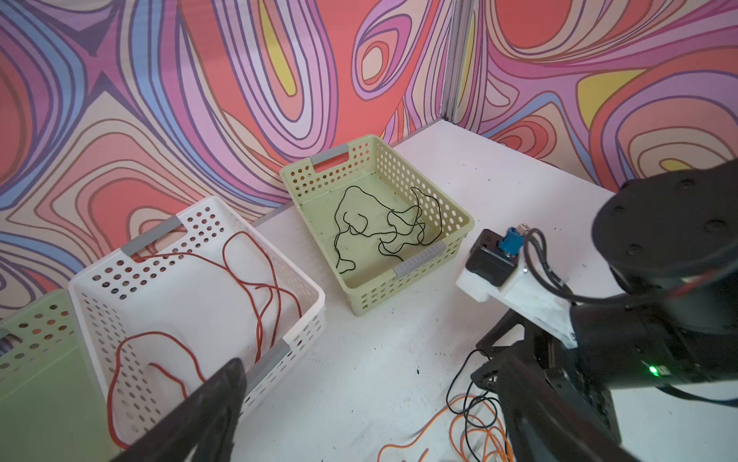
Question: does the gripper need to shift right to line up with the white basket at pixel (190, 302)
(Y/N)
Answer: N

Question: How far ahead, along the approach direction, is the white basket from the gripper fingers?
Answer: 25.2 centimetres

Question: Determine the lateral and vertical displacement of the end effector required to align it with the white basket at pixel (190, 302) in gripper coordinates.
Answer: left: 27.8 centimetres, then down: 19.1 centimetres

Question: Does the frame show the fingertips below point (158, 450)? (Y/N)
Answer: N

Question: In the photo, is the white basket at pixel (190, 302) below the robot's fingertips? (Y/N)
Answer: N

